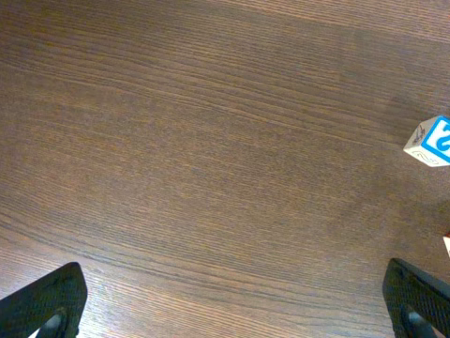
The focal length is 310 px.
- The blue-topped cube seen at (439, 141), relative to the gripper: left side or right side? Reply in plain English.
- The blue-topped cube seen at (439, 141)? right.
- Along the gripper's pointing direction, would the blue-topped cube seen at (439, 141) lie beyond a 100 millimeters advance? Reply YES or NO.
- YES.
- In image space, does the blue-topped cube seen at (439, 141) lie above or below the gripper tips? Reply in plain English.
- In the shot, the blue-topped cube seen at (439, 141) is above the gripper tips.
